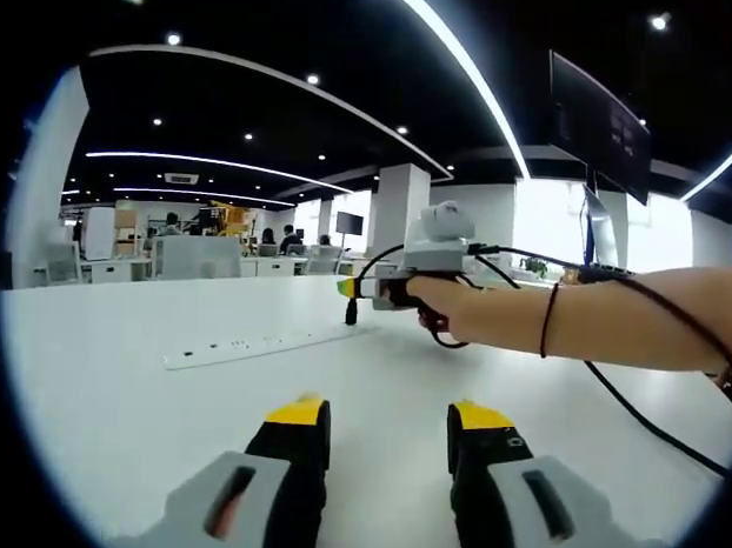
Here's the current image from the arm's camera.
Where along the depth axis is the spot at (412, 271), counting from the camera in cm? Digits only.
26.3
Give an estimate of the distance between the spot at (344, 441) and the spot at (180, 267). Give it in cm. Digits only.
126.7
Say whether the spot at (476, 319) is located less than 10 cm from the camera that shot this. (Y/N)
N
Would you say the spot at (363, 333) or the spot at (344, 441) is farther from the camera?
spot at (363, 333)
